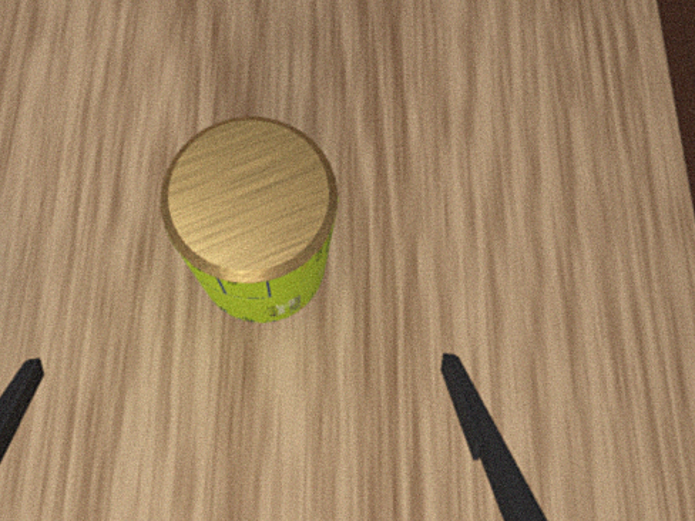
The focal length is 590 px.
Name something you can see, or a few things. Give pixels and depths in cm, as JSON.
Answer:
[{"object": "can", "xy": [252, 215], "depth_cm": 23.5}]

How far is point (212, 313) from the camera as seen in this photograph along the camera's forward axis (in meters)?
0.333

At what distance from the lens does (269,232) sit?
0.767ft

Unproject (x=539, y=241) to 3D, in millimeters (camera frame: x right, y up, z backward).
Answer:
(112, 12, -362)

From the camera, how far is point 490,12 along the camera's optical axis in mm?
402

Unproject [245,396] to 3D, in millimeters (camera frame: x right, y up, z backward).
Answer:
(-57, -75, -323)

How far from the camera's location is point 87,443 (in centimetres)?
30.9

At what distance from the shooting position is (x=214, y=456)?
0.313 meters

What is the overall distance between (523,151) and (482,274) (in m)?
0.085

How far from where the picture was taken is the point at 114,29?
0.376 metres

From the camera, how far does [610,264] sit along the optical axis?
0.362 m

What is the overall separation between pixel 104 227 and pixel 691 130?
1.109 metres

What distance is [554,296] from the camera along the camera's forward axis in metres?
0.353
